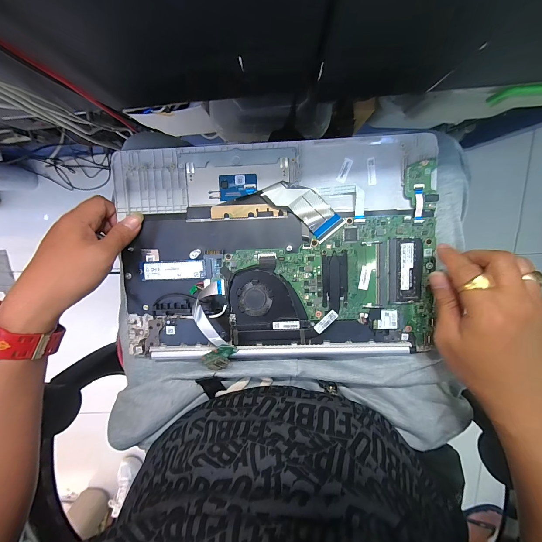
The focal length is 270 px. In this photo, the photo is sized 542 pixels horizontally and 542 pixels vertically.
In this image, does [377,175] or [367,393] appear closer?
[377,175]

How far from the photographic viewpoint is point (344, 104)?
1.672 feet

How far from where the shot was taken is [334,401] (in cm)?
29.9

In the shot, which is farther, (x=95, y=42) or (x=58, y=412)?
(x=58, y=412)

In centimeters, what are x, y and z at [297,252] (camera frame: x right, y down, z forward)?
(3.0, -2.1, 29.7)

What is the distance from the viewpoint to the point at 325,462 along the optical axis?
0.234m

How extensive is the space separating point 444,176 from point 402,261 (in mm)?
102

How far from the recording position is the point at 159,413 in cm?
32.0

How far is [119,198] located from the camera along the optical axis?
0.303 meters

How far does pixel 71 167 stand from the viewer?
863mm

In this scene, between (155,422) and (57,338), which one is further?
(155,422)

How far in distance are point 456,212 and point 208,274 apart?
0.287m

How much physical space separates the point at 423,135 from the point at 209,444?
378 mm

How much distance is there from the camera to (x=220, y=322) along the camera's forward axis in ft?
1.013

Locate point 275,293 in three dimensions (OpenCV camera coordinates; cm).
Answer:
(0.5, 2.6, 30.1)

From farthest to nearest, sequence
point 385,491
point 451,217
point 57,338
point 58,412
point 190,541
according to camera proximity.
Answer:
1. point 58,412
2. point 451,217
3. point 57,338
4. point 385,491
5. point 190,541

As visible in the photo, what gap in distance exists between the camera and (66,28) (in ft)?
0.741

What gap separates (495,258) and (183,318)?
0.313 metres

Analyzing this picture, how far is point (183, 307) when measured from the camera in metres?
0.309

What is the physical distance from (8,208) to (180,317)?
1.146 m

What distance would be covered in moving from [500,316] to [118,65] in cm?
43.8

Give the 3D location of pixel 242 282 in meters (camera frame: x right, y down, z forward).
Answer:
(-0.032, 0.013, 0.302)

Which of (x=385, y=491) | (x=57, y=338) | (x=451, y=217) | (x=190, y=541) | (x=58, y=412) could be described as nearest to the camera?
(x=190, y=541)
